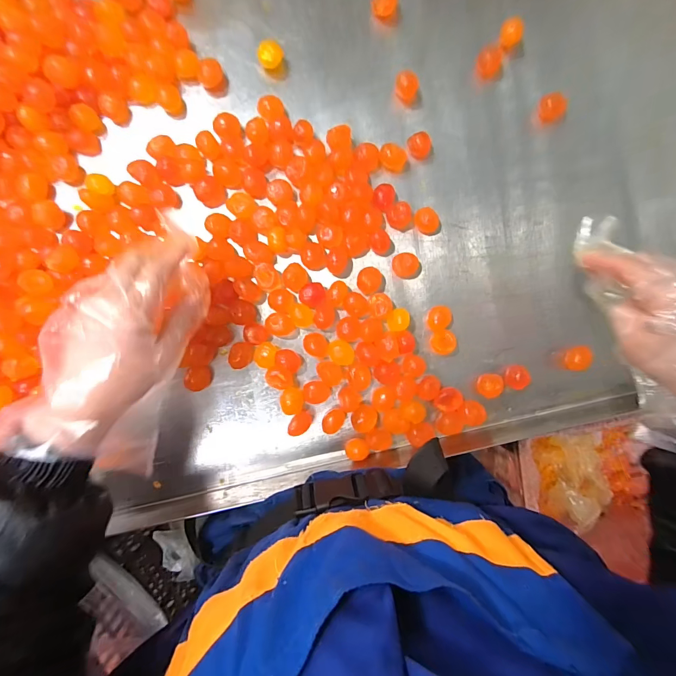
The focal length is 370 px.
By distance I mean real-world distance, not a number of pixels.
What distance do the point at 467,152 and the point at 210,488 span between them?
0.435m

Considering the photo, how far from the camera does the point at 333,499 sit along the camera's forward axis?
0.959ft

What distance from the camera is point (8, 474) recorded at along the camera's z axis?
0.223 m

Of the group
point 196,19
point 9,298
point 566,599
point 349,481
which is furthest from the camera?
point 196,19

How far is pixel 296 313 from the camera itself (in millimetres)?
356

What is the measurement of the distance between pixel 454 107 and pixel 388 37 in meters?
0.101

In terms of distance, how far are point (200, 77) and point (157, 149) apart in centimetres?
8.2

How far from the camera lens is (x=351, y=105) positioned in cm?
38.6

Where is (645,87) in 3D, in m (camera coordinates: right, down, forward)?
(0.331, -0.269, 0.400)

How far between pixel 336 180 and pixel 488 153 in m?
0.169

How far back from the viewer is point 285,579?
201 millimetres

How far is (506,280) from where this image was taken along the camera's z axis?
1.279 feet

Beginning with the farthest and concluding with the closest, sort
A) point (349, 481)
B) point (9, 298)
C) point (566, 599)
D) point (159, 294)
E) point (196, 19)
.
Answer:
point (196, 19) > point (9, 298) > point (349, 481) > point (159, 294) > point (566, 599)

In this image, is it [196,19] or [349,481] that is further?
[196,19]

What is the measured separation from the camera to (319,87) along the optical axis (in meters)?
0.386

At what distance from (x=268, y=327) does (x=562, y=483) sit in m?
0.659

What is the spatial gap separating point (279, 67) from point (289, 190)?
0.128 meters

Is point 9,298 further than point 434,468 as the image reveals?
Yes

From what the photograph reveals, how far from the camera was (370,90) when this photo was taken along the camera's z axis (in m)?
0.387

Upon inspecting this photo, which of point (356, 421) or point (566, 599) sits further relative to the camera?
point (356, 421)

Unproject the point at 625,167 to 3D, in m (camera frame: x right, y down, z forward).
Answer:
(0.307, -0.182, 0.398)

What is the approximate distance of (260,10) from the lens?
0.380m

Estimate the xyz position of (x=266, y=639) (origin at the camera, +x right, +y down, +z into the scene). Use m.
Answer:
(-0.034, 0.142, 0.175)
